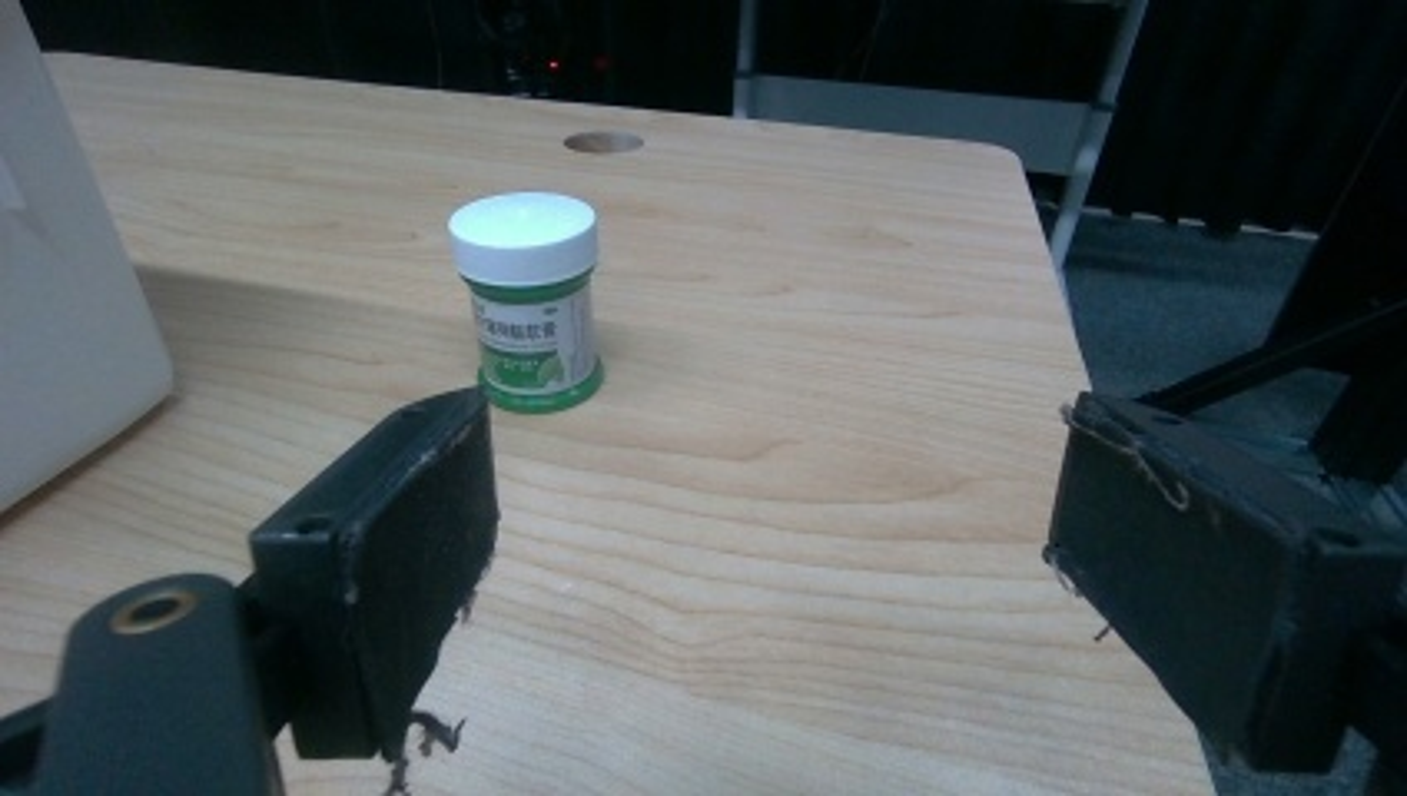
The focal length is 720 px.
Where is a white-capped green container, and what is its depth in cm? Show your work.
Location: (519, 233)
Edge pixels: (521, 193), (531, 412)
Span in the image = √((531 − 521)² + (412 − 193)²) = 219 px
Actual span ≈ 6.3 cm
Distance from the camera = focal length × actual span / span in the image = 720 × 6.3 / 219 = 20.7 cm
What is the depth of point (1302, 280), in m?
1.467
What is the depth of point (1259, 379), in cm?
121.5
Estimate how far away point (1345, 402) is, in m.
1.174
